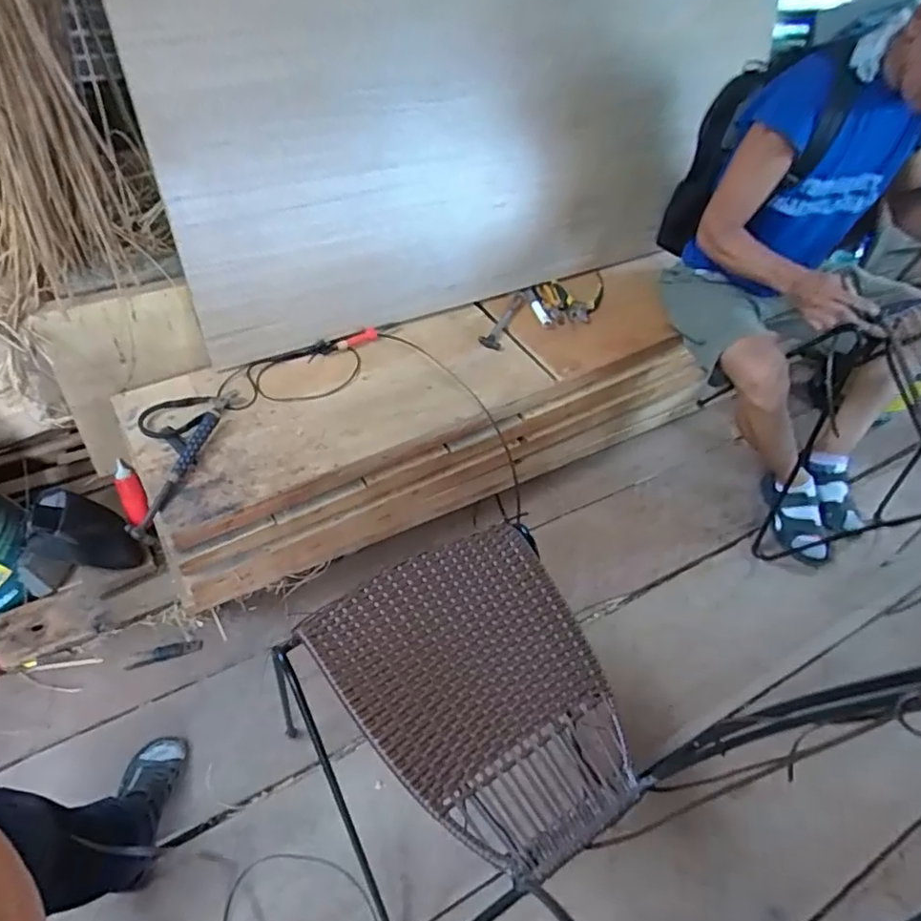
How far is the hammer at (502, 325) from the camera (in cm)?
149.1
